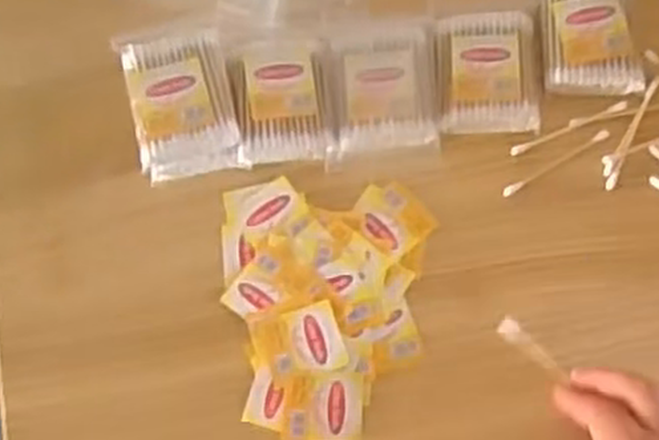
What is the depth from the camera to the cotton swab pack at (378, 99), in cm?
55.1
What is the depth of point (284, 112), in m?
0.54
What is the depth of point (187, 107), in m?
0.53
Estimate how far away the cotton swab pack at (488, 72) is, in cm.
54.7
